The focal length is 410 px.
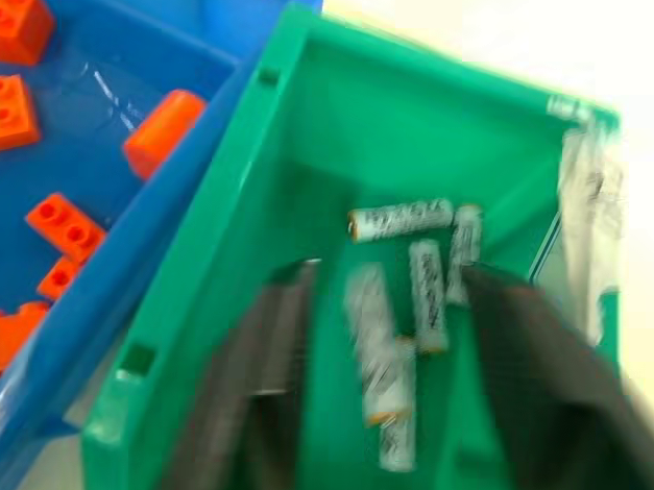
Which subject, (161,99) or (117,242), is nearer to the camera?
(117,242)

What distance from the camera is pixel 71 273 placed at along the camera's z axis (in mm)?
158

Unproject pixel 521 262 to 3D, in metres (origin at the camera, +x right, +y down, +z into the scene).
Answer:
(0.075, 0.007, 0.160)

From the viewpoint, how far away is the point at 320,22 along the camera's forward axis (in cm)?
13.2

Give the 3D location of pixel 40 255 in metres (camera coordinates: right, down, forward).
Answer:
(-0.116, 0.004, 0.163)

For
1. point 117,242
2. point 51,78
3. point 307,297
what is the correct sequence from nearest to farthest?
point 307,297
point 117,242
point 51,78

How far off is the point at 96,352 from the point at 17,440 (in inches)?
1.14

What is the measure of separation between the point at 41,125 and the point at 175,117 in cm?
7.3

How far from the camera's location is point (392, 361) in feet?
0.538

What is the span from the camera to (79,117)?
0.193 metres

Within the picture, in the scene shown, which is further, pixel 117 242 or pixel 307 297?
pixel 117 242

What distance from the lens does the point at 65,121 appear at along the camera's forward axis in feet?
0.625

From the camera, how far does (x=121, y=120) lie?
19.6 centimetres

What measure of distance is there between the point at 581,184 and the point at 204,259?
112mm

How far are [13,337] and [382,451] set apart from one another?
0.462 ft

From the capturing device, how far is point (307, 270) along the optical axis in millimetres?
91

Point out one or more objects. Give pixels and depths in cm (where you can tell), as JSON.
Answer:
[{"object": "green bin", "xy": [204, 308]}, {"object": "batteries", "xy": [400, 219], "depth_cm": 18.8}]

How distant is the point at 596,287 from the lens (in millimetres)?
111
